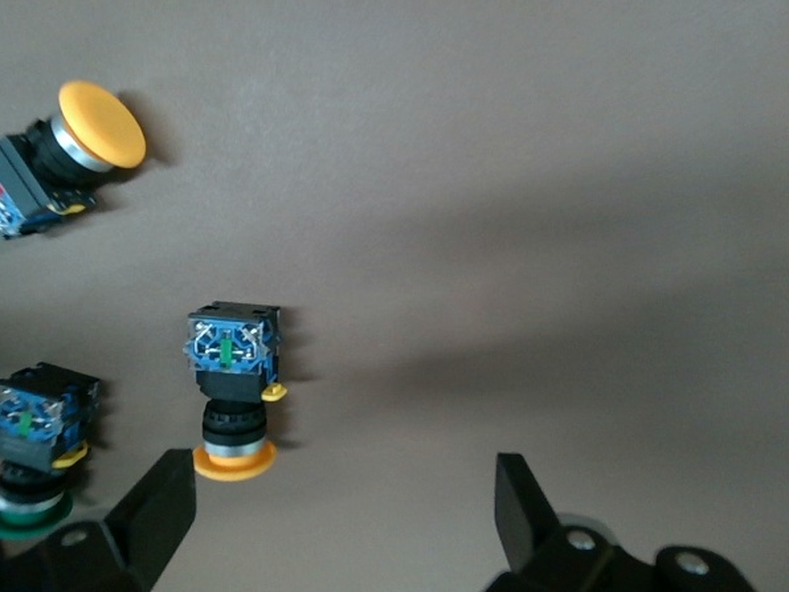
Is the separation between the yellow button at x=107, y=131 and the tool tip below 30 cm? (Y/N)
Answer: Y.
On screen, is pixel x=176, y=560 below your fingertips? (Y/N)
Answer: Y.
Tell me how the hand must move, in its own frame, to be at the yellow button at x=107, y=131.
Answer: 10.2 cm left, 11.3 cm up, 6.0 cm forward.
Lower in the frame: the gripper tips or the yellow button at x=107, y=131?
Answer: The gripper tips.
